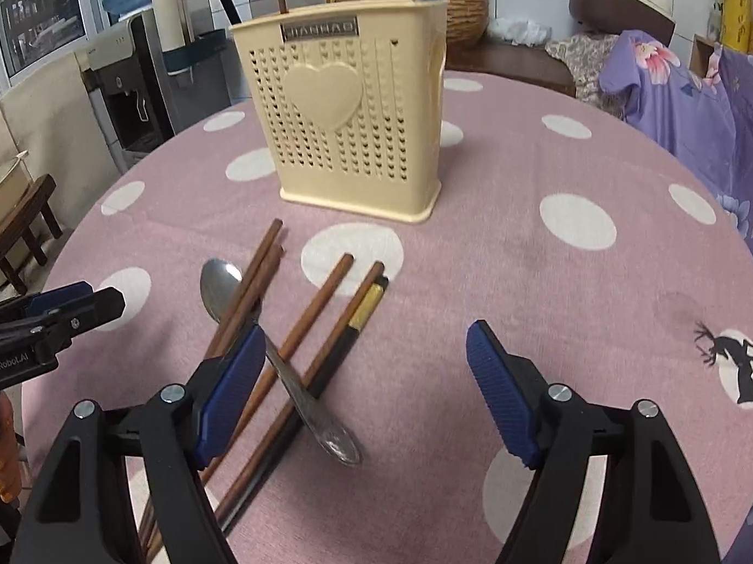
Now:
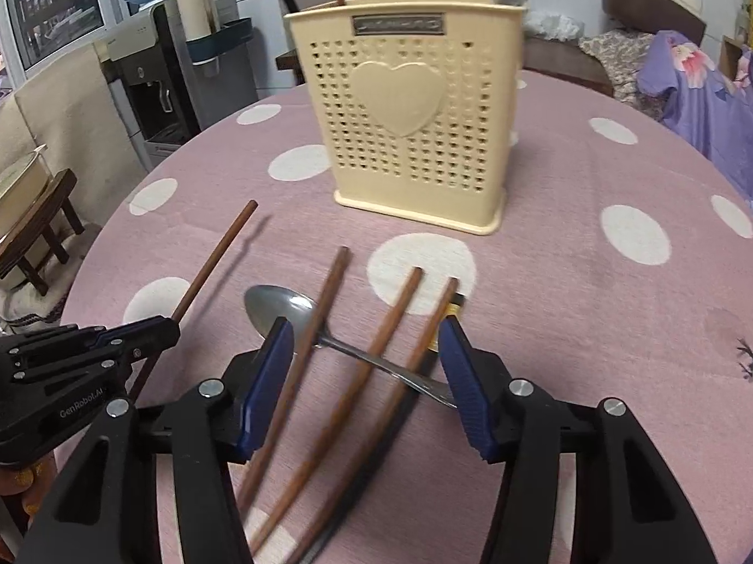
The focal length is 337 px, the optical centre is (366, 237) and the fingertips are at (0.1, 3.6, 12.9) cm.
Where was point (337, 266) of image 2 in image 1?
[270, 252]
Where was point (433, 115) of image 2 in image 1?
[356, 110]
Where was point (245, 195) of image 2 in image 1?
[203, 195]
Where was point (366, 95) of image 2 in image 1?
[297, 95]
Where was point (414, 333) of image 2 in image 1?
[337, 312]
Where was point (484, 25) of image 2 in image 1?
[394, 24]
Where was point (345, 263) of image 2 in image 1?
[281, 250]
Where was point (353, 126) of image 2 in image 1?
[289, 125]
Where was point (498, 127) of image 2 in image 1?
[416, 119]
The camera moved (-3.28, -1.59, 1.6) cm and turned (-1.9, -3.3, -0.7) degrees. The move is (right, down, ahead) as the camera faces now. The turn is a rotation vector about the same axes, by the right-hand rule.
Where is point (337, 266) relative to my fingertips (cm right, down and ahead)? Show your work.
Match in image 1: (270, 252)
Lens distortion: small
With the camera's turn undone = (270, 252) rotated by (1.9, 3.3, 0.7) degrees = (291, 240)
Parallax in x = 291 - 337 = -46 px
Pixels from centre = 291 - 366 = -75 px
Depth = (focal length * move right - pixels from centre * move ahead) / parallax = (337 * (-3.28) - (-75) * 1.6) / (-46) = (-1105.36 - (-120)) / (-46) = -985.36 / (-46) = 21.4 cm
Right of the camera = (x - centre x) * depth / focal length = (337 - 366) * 21.4 / 337 = -1.8 cm
Down from the camera = (y - centre y) * depth / focal length = (266 - 237) * 21.4 / 337 = 1.8 cm
Offset = (right, down, depth) - fingertips = (-1.8, 1.8, 21.4) - (0.1, 3.6, 12.9) = (-1.9, -1.8, 8.5) cm
Is that point where the fingertips would close? no
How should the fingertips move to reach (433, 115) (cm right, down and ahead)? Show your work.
Match in image 1: (356, 110)
Lens distortion: too large to triangulate
Estimated depth: about 18.2 cm
Right of the camera: about 3.9 cm
Down from the camera: about -7.0 cm
Offset = (right, down, depth) - fingertips = (3.9, -7.0, 18.2) - (0.1, 3.6, 12.9) = (3.8, -10.6, 5.3) cm
Is that point where the fingertips would close? no
